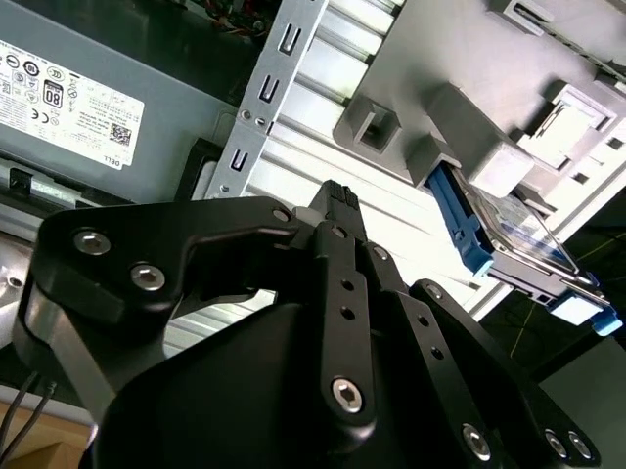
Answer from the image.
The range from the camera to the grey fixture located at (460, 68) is 0.316 m.
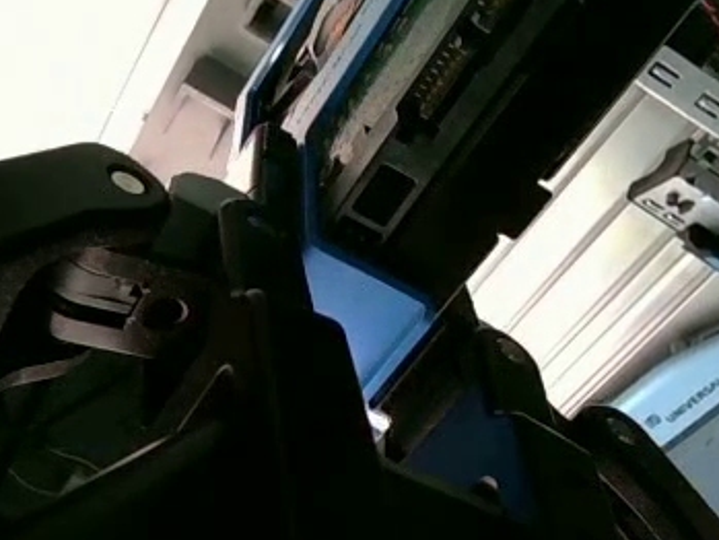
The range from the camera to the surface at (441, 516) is 0.089 m.
